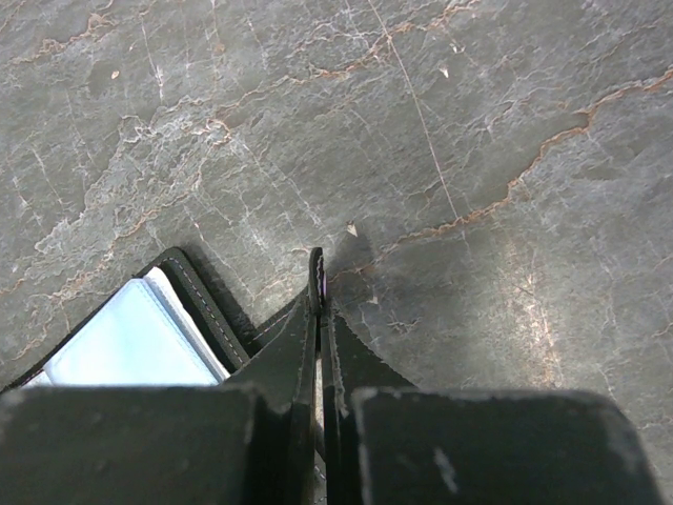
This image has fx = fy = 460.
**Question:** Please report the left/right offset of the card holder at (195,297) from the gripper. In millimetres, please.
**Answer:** left: 43

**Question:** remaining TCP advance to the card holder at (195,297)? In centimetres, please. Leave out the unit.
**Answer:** 0.6

